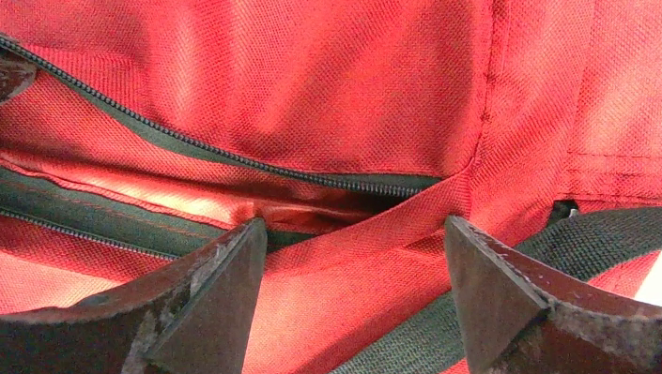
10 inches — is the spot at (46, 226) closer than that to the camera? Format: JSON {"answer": true}
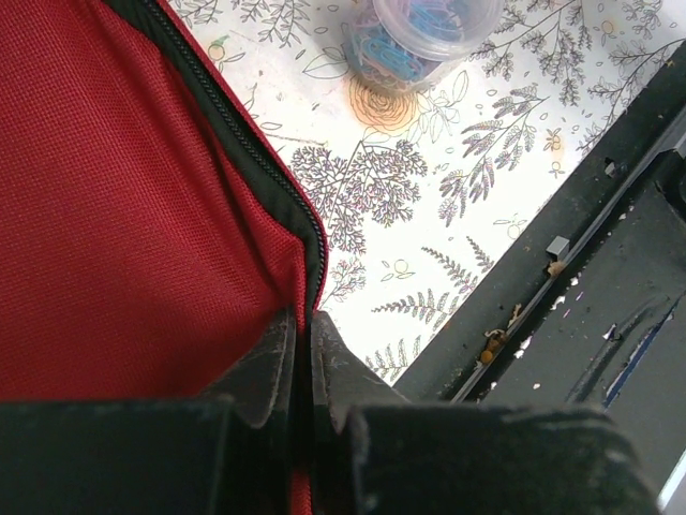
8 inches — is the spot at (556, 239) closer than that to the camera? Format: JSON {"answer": false}
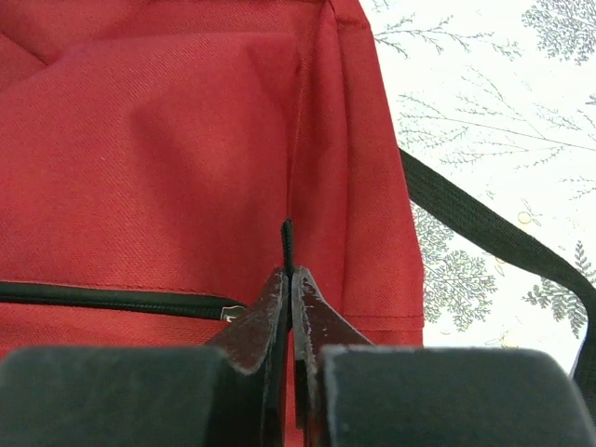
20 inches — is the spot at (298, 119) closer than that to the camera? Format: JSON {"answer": true}
